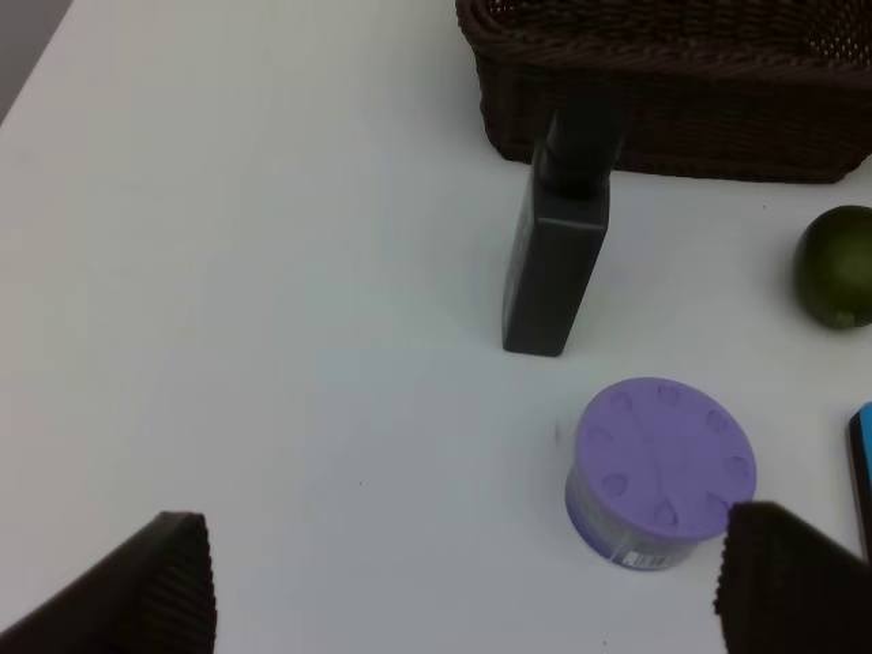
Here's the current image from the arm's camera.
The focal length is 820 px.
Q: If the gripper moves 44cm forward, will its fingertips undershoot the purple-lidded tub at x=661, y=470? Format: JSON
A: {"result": false}
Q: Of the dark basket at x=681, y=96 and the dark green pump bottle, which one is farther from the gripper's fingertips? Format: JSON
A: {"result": "dark basket"}
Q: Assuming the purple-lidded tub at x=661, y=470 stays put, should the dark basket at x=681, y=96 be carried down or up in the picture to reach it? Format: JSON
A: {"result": "down"}
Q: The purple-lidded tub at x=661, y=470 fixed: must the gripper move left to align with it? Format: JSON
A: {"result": false}
